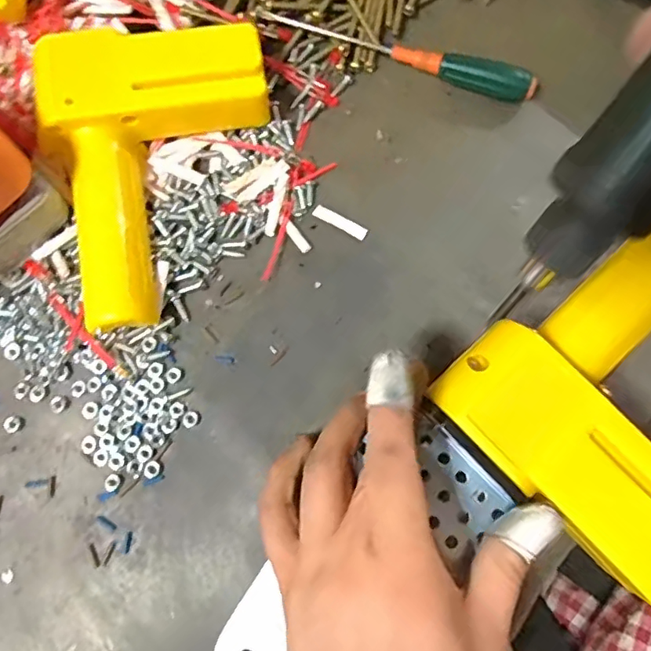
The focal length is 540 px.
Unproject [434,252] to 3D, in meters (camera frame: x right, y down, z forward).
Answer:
(0.054, -0.036, 0.269)

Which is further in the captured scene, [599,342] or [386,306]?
[386,306]

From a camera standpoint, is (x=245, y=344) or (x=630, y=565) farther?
(x=245, y=344)

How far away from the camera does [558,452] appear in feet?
0.674

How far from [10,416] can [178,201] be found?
0.431ft

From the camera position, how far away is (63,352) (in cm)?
26.0

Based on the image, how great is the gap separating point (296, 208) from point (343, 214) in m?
0.024

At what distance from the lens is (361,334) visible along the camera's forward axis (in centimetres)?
26.5

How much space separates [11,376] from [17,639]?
11.6 centimetres

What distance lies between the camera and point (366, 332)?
26.5 centimetres

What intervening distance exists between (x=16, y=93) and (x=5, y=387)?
14.8cm

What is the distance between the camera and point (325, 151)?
0.287 metres

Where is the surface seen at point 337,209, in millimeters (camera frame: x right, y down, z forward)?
(6, -59, 278)

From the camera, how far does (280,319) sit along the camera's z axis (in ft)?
0.873

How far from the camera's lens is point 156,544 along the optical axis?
244 mm

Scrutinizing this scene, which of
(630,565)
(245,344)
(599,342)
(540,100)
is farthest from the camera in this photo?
(540,100)

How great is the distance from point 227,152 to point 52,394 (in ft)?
0.484

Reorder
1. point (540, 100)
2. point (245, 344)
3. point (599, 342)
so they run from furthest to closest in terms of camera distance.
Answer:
point (540, 100)
point (245, 344)
point (599, 342)

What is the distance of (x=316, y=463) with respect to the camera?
21.1cm

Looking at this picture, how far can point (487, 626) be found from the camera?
0.191 meters

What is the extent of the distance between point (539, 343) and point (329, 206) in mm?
125

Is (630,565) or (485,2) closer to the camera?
(630,565)

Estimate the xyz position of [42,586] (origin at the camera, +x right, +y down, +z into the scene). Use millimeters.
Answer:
(-126, 116, 241)
